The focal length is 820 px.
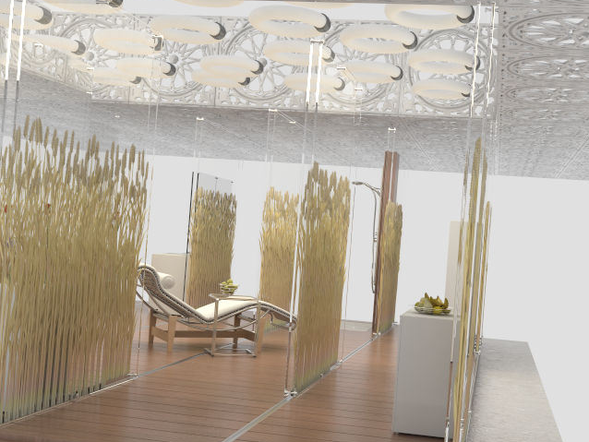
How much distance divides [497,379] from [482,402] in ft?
4.60

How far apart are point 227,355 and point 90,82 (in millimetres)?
3305

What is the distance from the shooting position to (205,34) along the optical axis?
8.17 metres

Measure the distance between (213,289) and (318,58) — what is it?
5.93 m

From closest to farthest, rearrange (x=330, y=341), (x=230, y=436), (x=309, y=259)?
(x=230, y=436)
(x=309, y=259)
(x=330, y=341)

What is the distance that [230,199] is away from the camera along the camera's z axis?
1198 cm

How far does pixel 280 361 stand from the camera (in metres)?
7.59

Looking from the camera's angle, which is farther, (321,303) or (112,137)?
(321,303)

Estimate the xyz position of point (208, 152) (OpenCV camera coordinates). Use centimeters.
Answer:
(-114, -90, 1097)

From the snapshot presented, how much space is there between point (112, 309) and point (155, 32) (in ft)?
6.76

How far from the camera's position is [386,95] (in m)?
10.5

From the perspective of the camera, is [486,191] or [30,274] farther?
[486,191]

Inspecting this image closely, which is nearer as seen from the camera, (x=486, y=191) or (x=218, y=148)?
(x=486, y=191)

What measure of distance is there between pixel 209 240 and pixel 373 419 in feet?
20.4

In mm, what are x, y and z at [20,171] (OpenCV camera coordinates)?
(-1494, -272, 4616)

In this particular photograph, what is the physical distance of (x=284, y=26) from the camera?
298 inches

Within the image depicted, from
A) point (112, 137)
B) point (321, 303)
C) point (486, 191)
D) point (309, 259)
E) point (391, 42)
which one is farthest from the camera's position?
point (391, 42)

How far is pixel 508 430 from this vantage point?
5.98m

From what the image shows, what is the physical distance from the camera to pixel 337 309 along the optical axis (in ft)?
23.7

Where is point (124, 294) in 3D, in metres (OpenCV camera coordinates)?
(-1.21, 0.53, 5.95)

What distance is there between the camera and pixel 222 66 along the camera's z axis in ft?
31.9

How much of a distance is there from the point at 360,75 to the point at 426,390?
5224 mm

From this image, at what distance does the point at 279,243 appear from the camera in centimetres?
996
